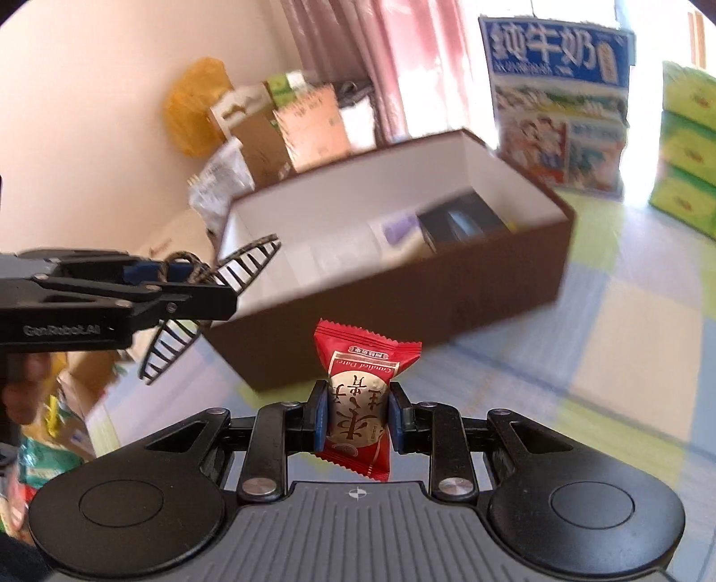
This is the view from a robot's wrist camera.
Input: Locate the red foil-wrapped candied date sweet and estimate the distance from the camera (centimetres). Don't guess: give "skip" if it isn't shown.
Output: 358,403, 12 cm
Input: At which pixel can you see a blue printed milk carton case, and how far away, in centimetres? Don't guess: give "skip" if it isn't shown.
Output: 560,103, 32 cm
